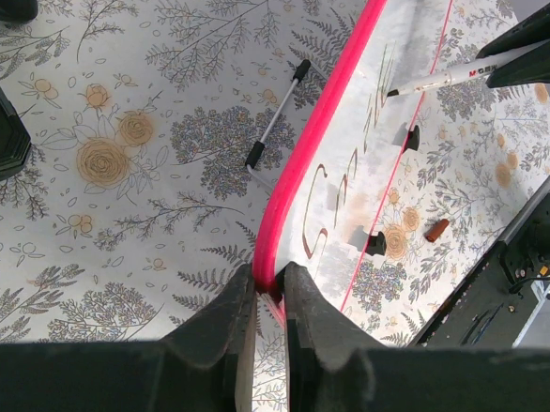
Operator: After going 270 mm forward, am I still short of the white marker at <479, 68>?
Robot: No.
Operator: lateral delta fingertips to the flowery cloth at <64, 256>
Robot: Left 162 mm.
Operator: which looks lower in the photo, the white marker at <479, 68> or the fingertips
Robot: The fingertips.
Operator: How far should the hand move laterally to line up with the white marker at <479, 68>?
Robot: Right 111 mm.
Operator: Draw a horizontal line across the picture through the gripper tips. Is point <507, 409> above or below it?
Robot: Below.
